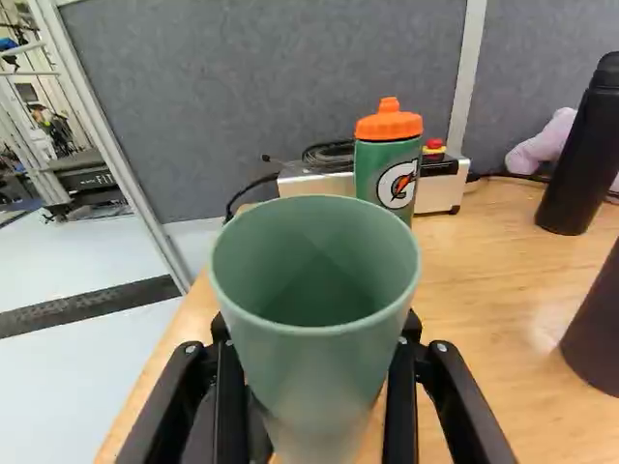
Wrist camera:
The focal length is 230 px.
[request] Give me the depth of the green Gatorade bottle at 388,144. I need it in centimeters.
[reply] I'd say 22.5 cm.
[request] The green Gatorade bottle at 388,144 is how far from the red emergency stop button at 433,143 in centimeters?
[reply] It comes to 30.0 cm.
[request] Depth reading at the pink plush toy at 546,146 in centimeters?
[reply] Close to 50.1 cm.
